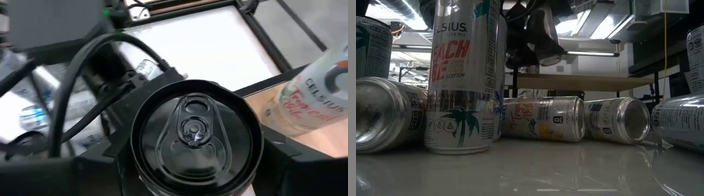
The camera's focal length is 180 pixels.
Taking depth into account, the surface at (273, 133) and the black-topped can located at (196, 138) are thirty-five millimetres apart.
Comparing the black-topped can located at (196, 138) with the surface at (169, 22), the object at greater depth is the surface at (169, 22).
Comparing the surface at (121, 89) and the surface at (257, 161), the more distant object is the surface at (121, 89).
distance from the surface at (19, 29) to the surface at (257, 161) is roughly one hundred fifty-seven millimetres
Measured from the camera, the surface at (245, 131) is eighty millimetres away.
The estimated depth of the surface at (19, 29) from the camera is one hundred thirteen millimetres.
